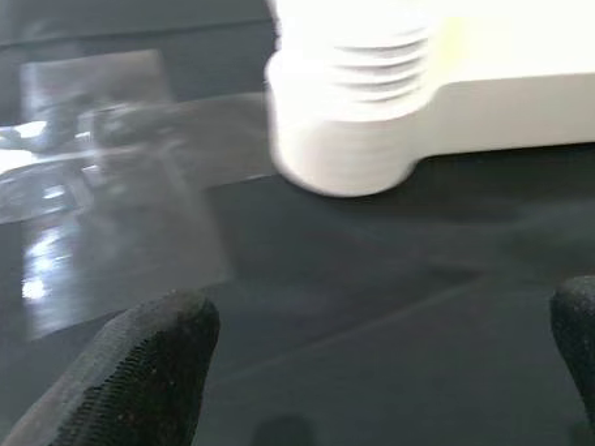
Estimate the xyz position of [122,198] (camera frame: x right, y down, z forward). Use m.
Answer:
(-0.061, -0.008, 0.190)

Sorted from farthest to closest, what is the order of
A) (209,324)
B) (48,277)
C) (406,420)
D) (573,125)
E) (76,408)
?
1. (573,125)
2. (48,277)
3. (406,420)
4. (209,324)
5. (76,408)

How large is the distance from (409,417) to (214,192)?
10.5 centimetres

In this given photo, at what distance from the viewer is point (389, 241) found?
18.0 centimetres

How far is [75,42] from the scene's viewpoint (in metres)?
0.26

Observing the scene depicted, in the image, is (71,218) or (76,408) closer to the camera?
(76,408)

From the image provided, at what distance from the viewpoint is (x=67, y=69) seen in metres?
0.25

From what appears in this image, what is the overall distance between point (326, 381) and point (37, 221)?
110 millimetres

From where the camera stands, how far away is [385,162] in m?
0.18

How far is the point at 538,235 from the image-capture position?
18.7 cm

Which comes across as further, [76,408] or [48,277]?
[48,277]

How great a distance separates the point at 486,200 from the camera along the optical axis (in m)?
0.20

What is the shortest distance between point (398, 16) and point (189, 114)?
0.11m

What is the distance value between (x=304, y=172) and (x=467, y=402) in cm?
9.7

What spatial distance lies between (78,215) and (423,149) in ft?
0.41

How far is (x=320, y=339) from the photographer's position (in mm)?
152

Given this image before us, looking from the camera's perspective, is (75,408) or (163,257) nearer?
(75,408)

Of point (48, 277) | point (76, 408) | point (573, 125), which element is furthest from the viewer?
point (573, 125)

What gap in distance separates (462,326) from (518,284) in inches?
1.15

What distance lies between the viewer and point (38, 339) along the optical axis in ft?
0.49

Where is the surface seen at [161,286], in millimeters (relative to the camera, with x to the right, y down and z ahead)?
(-41, 20, 163)

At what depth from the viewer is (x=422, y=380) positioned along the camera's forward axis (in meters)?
0.14

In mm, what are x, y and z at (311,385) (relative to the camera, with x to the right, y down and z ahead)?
(4, 45, 142)
